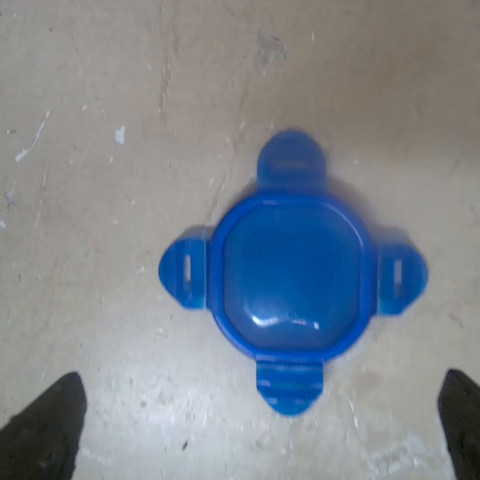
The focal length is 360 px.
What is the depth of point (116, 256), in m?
0.186
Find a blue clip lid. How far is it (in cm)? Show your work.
Position in the image: (291, 275)
Edges: (231, 208), (355, 340)
Span in the image = √((355 − 231)² + (340 − 208)²) = 181 px
Physical span ≈ 8.5 cm
Distance from the camera = focal length × physical span / span in the image = 360 × 8.5 / 181 = 16.9 cm
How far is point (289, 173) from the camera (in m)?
0.172
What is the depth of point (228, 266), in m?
0.177
